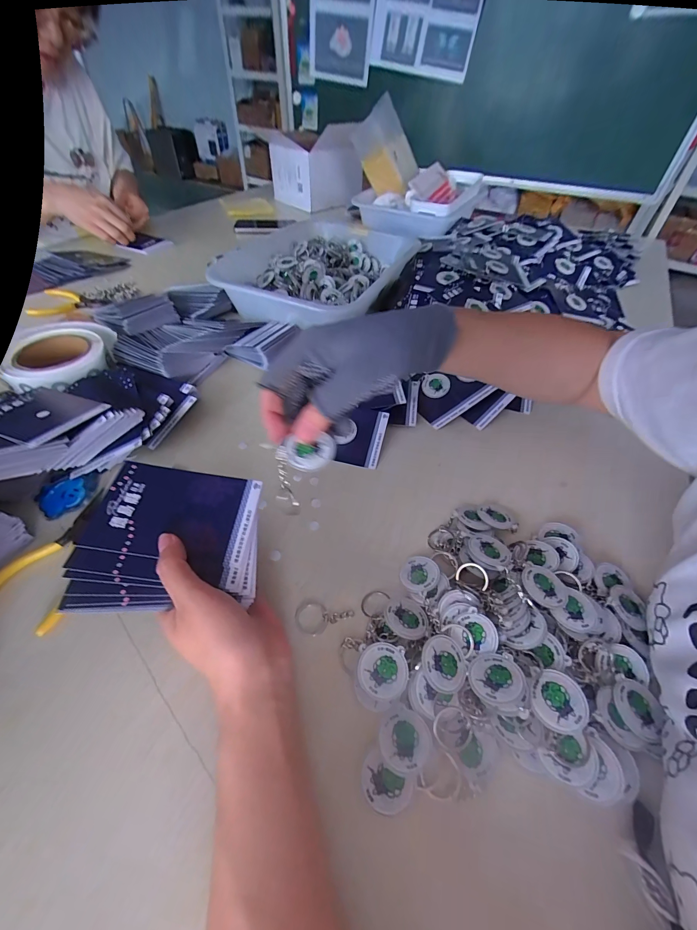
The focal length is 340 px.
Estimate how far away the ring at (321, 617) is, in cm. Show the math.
Opposite edges: (300, 603), (353, 616)
True size parallel to the image plane: about 4.1 cm
Apparent size = sqrt((353 - 300)^2 + (616 - 603)^2) = 55 px
Depth = focal length * true size / apparent size = 340 * 4.1 / 55 = 25.3 cm
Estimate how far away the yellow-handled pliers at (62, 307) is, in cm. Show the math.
Opposite edges: (25, 312), (89, 303)
True size parallel to the image plane: about 10.7 cm
Apparent size = sqrt((89 - 25)^2 + (312 - 303)^2) = 65 px
Depth = focal length * true size / apparent size = 340 * 10.7 / 65 = 56.0 cm
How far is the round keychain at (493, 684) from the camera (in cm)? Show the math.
Opposite edges: (468, 680), (525, 680)
True size parallel to the image plane: about 3.8 cm
Apparent size = 525 - 468 = 57 px
Depth = focal length * true size / apparent size = 340 * 3.8 / 57 = 22.7 cm
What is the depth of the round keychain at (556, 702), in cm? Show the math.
Opposite edges: (561, 672), (561, 735)
True size parallel to the image plane: about 4.0 cm
Apparent size = 735 - 672 = 63 px
Depth = focal length * true size / apparent size = 340 * 4.0 / 63 = 21.6 cm
